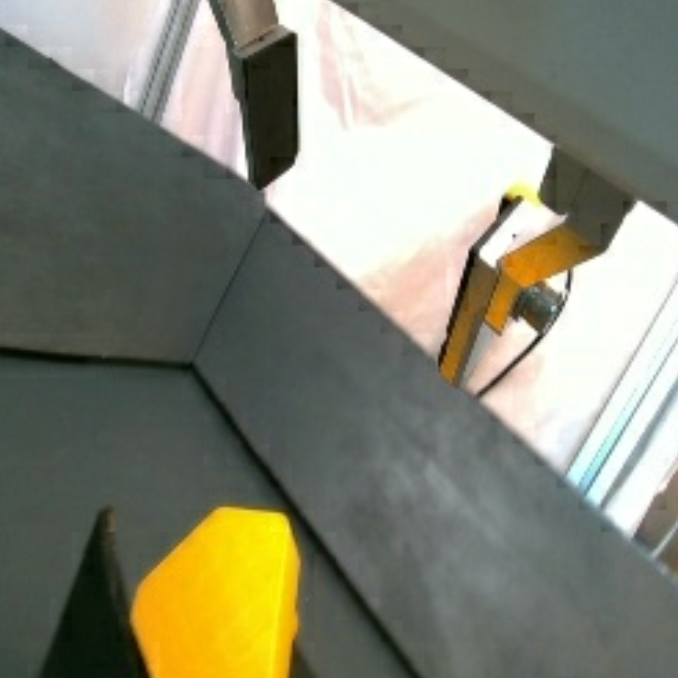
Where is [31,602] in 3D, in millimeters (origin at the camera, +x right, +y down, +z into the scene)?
(-161, 104, 221)

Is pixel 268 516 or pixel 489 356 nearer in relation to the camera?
pixel 268 516

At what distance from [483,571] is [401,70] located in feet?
1.817

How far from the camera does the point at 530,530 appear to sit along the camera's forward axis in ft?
1.294

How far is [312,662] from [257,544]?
161 millimetres

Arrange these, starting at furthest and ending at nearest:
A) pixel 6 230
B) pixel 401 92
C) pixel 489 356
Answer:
pixel 401 92
pixel 489 356
pixel 6 230

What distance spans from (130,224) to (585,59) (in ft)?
1.484

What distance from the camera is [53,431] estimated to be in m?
0.311

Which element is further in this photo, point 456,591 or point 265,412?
point 265,412

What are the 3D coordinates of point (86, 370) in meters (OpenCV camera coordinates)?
(-0.229, 0.022, 0.383)

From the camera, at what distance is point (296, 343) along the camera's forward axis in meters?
0.505

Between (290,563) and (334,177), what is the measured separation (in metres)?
0.596

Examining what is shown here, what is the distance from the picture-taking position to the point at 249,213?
596 millimetres

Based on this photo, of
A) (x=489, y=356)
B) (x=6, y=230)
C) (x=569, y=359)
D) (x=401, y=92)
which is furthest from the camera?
(x=401, y=92)

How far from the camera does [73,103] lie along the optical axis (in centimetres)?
39.6

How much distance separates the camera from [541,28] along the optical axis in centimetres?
6.4

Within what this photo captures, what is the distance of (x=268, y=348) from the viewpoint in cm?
49.9

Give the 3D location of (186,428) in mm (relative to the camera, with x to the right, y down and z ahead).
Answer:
(-147, 64, 410)

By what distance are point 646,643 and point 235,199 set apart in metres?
0.549

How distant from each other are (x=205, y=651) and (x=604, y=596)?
1.155 feet

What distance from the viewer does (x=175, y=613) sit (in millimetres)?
167

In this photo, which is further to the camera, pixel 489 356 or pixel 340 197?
pixel 340 197

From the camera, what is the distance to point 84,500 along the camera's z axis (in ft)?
0.933
